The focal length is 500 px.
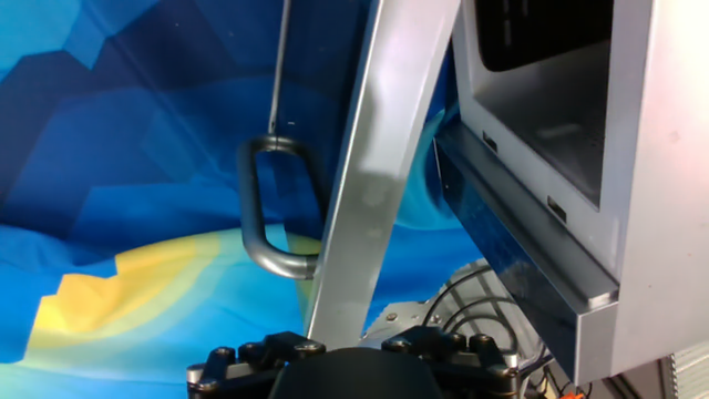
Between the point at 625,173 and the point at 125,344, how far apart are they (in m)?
0.537

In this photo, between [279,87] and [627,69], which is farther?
[279,87]

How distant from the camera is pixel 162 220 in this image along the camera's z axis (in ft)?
1.619

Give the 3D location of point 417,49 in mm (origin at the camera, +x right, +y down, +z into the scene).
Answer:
(23, -63, 199)

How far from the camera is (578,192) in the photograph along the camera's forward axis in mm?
307

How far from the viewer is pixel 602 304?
29.4cm

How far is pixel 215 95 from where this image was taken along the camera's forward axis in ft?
1.435

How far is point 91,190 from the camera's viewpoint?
0.463 m

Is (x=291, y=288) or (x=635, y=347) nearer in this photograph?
(x=635, y=347)

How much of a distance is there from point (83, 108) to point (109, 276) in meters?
0.152

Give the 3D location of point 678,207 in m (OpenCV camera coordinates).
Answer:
(0.164, 0.001, 0.257)

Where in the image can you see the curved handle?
[266,211]

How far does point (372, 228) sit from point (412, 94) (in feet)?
0.238

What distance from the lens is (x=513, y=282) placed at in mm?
391

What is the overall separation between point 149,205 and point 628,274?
40.8 centimetres

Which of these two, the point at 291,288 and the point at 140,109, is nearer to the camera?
the point at 140,109

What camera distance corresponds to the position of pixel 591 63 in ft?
1.392

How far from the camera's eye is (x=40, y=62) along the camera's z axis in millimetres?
396
